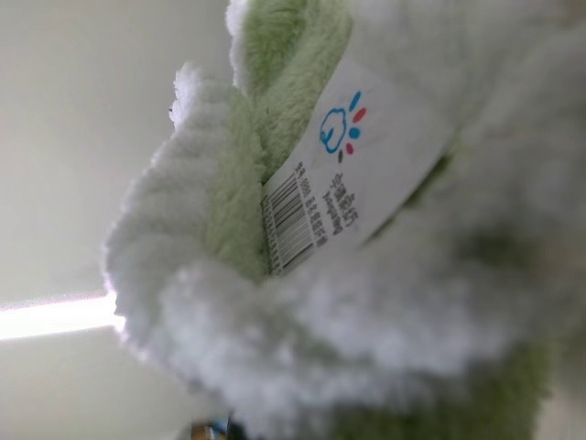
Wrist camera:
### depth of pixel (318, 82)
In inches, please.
about 4.7in

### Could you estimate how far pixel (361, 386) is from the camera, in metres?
about 0.073m

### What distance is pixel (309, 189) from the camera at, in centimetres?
about 10.0cm

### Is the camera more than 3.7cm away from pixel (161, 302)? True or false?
true

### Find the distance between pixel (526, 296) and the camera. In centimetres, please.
about 6.9cm

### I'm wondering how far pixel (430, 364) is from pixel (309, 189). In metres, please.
about 0.052m

